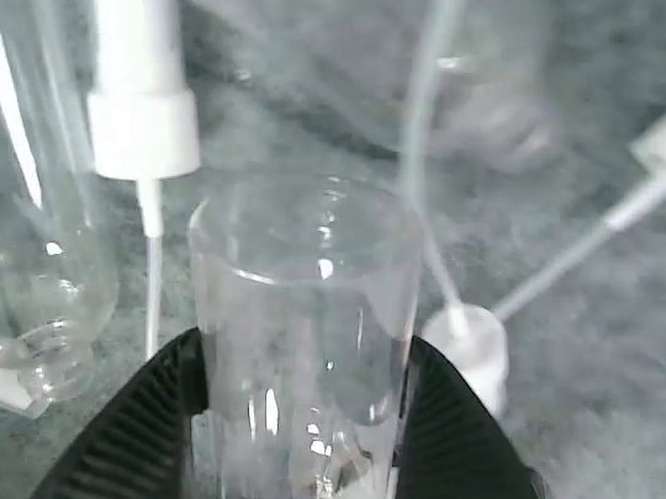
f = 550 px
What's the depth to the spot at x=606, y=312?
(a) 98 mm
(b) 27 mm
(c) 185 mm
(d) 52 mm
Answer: c
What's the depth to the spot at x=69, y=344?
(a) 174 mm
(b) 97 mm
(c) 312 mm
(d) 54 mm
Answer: a
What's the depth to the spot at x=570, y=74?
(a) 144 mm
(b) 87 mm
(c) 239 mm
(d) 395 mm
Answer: a
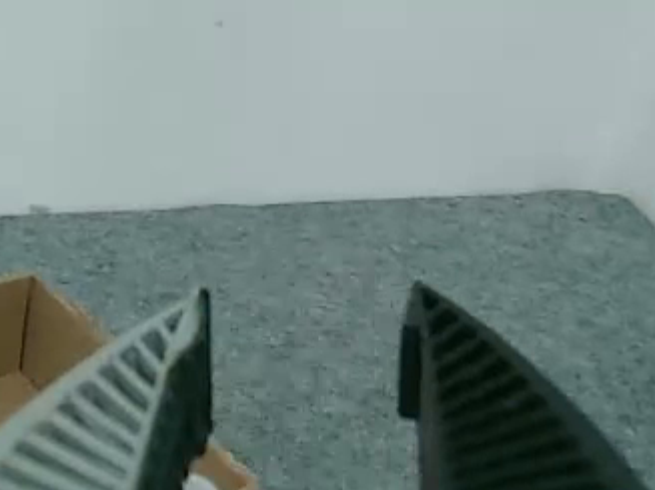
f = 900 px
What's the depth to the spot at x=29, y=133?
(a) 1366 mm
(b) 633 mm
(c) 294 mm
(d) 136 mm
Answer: b
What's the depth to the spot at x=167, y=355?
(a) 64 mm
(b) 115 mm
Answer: b
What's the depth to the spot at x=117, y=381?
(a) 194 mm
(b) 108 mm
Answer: b
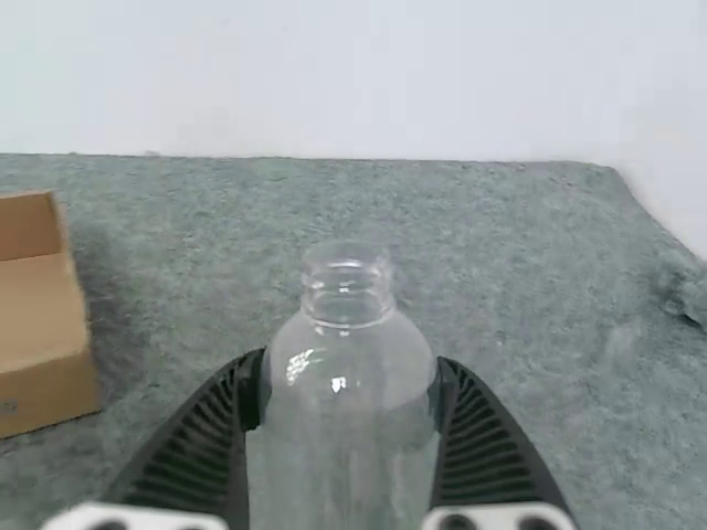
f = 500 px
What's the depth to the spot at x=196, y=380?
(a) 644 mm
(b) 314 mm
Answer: b
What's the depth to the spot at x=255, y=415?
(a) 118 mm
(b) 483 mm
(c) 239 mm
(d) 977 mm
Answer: a
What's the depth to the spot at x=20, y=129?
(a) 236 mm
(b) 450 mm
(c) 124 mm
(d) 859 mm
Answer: b
